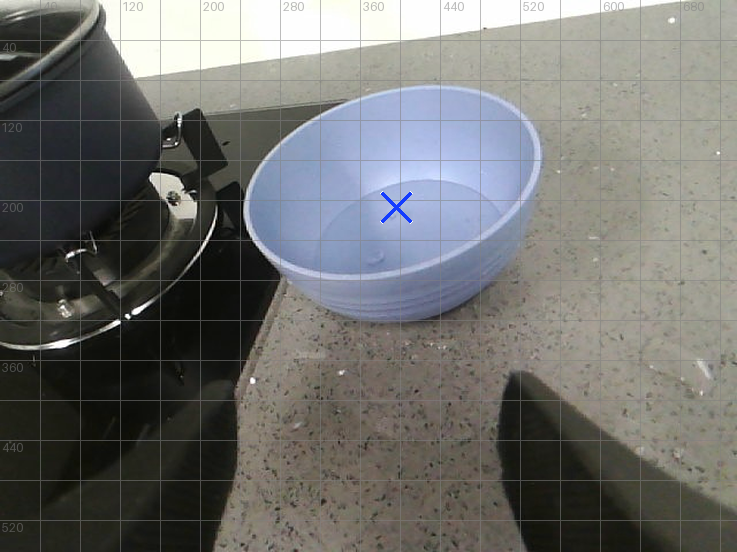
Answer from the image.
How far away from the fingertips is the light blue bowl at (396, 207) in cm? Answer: 24.3
